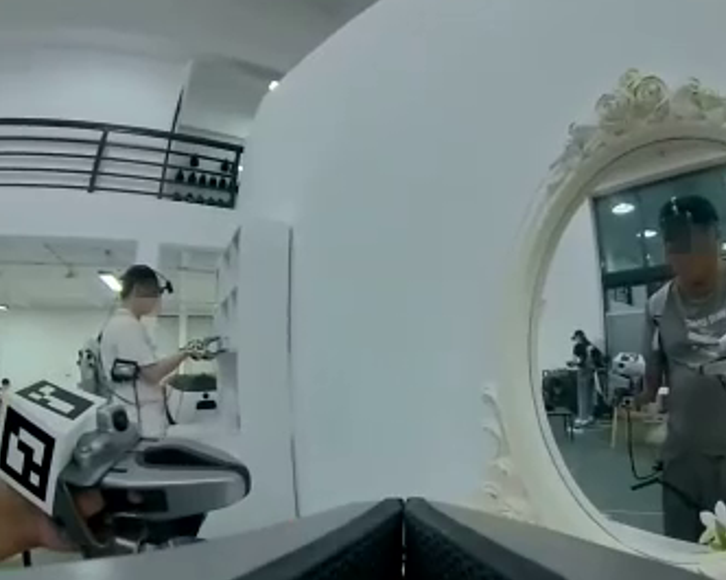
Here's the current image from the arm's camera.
| the spot at pixel (291, 171) camera range | 1830 mm |
| Euclidean the spot at pixel (344, 373)–the spot at pixel (291, 171) | 1236 mm |
| measured depth of the spot at pixel (455, 333) | 646 mm |
| real distance the spot at pixel (547, 244) to the spot at pixel (381, 296) | 502 mm |
| the spot at pixel (381, 296) depth from viewpoint | 909 mm |
| depth of the spot at pixel (151, 112) | 3808 mm |
